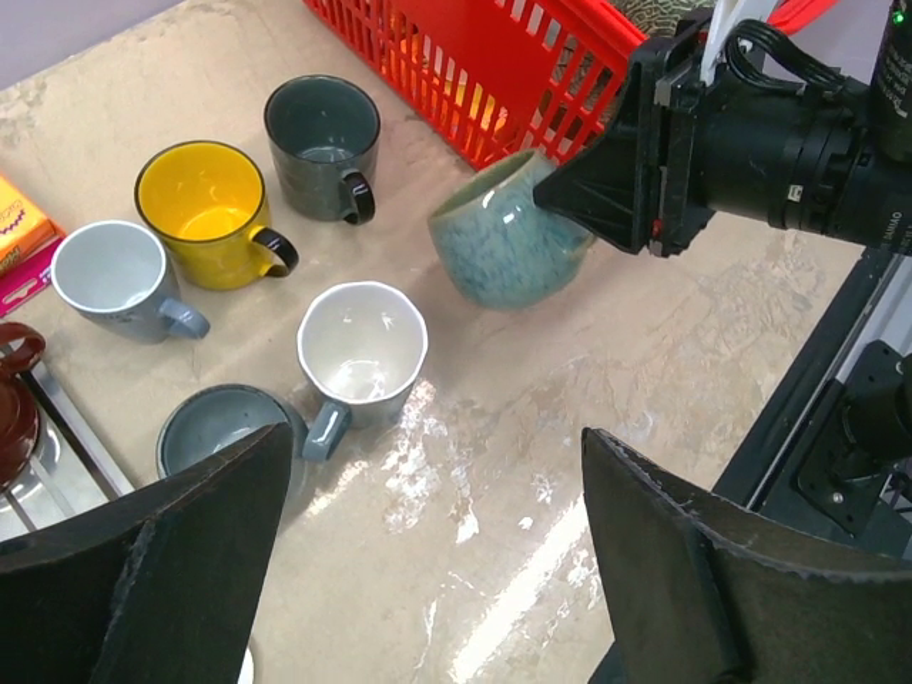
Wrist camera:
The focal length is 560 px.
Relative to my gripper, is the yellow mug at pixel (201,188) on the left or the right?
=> left
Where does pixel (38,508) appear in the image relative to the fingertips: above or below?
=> below
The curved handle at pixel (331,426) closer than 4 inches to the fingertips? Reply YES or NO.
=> NO
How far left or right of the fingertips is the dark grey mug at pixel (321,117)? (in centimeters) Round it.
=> left 11 centimeters
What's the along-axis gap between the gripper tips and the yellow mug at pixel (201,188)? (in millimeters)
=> roughly 311 millimeters
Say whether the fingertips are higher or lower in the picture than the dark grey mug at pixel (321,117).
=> lower
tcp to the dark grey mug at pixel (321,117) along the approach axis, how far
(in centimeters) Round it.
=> roughly 39 centimeters
